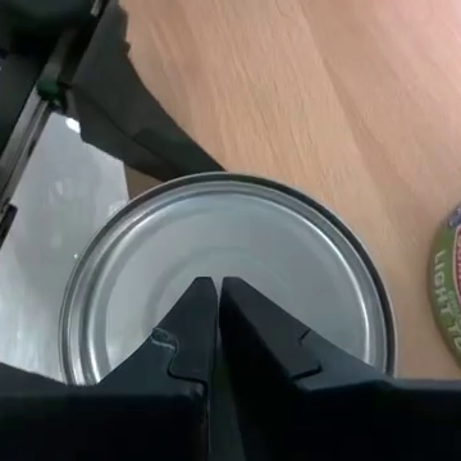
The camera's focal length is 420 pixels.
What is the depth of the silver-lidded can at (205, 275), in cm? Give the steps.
Physical size ≈ 8.3 cm
Endpoints: (69, 281), (374, 269)
Apparent size = √((374 - 69)² + (281 - 269)²) = 305 px
Distance from the camera = focal length × physical size / apparent size = 420 × 8.3 / 305 = 11.4 cm
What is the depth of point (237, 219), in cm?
11.7
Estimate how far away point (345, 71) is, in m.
0.17
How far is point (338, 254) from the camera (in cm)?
11.4
